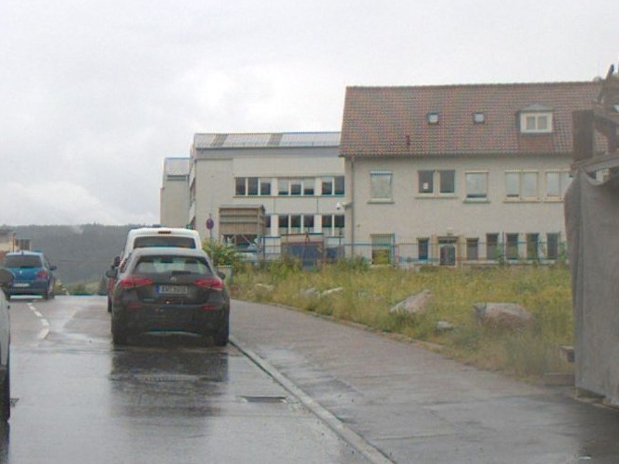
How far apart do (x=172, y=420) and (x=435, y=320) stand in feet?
13.6

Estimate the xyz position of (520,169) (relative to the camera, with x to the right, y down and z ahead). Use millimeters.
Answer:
(10773, -3068, 79006)

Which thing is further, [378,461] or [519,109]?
[519,109]

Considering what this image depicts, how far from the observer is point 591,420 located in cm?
1243

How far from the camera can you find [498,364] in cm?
1689

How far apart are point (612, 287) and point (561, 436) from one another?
2.08 metres

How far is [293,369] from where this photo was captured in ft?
59.0

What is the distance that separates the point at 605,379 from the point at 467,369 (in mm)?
3601

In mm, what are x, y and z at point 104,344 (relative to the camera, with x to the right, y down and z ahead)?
(-3050, 1608, 22129)

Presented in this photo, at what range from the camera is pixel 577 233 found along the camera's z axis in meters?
14.1

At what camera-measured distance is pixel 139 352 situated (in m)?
22.3

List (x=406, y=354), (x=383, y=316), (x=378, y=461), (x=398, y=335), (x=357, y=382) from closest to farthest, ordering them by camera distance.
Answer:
1. (x=378, y=461)
2. (x=357, y=382)
3. (x=406, y=354)
4. (x=398, y=335)
5. (x=383, y=316)

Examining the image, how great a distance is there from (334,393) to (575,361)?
2.67 meters

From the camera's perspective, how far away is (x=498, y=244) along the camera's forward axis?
79069 millimetres

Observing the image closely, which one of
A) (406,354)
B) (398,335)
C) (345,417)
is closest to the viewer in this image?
(345,417)

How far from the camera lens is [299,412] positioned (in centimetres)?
1405

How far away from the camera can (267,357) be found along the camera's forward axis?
19586mm

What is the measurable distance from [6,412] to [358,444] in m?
2.73

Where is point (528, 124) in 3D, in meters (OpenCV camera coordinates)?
(11.41, -5.36, 80.28)

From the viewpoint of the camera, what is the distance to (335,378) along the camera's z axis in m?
16.8

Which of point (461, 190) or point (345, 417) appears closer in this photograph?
point (345, 417)

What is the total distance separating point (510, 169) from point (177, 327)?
58.1m

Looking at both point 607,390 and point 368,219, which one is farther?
point 368,219
